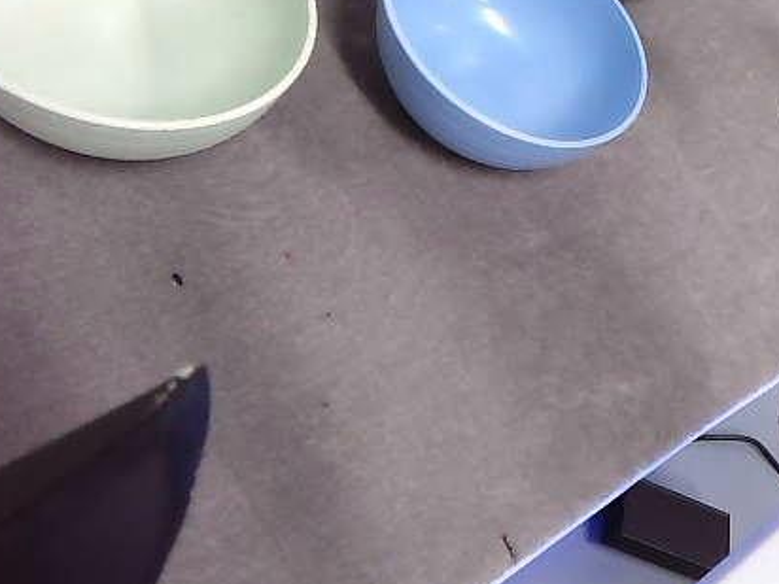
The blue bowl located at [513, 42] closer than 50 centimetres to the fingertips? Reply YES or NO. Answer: YES
